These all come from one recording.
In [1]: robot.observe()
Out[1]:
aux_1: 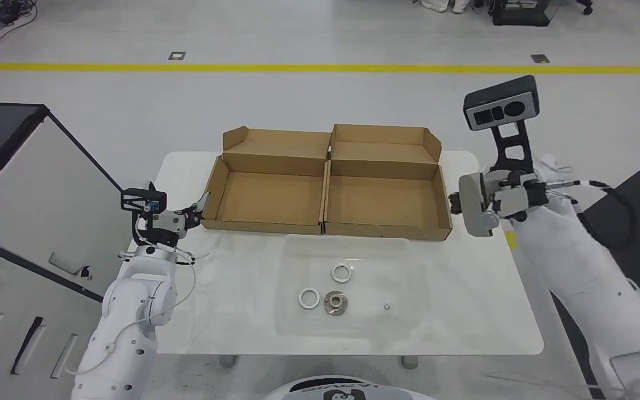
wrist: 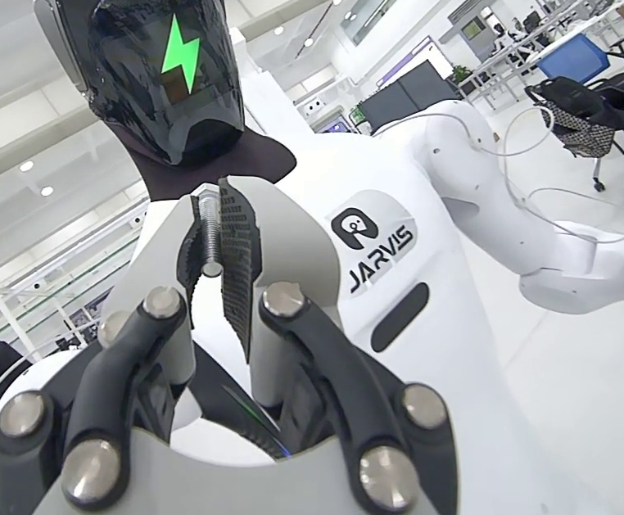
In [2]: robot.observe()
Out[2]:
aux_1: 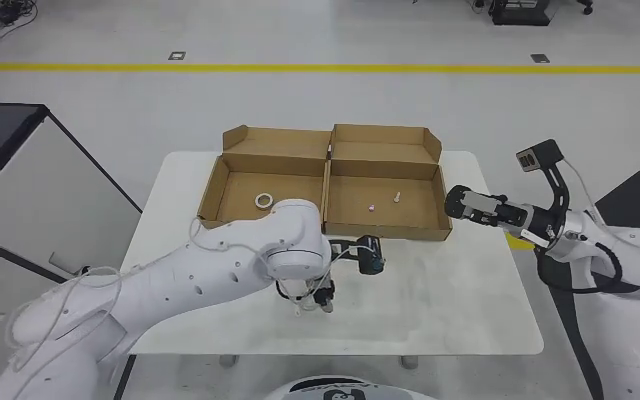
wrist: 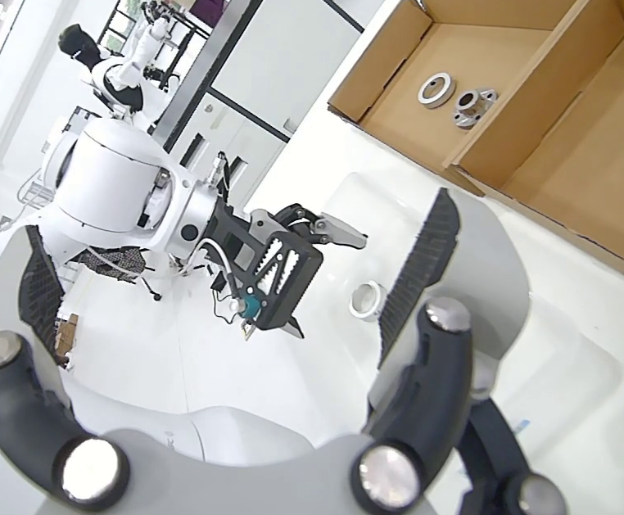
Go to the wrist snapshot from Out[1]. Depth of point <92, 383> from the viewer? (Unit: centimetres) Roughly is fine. That's 7 centimetres.
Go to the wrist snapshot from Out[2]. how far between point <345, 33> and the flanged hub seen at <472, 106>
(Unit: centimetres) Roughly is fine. They're about 68 centimetres apart.
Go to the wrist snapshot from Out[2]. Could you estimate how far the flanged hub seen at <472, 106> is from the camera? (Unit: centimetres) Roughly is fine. About 48 centimetres.
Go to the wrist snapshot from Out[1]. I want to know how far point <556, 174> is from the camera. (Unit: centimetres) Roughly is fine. 319 centimetres from the camera.
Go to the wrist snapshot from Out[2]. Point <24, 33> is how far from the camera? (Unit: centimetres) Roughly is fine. 365 centimetres.
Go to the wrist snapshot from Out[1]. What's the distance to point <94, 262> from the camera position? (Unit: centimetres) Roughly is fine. Its depth is about 535 centimetres.
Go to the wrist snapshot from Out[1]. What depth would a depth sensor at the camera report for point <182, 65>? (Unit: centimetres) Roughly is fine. Around 31 centimetres.
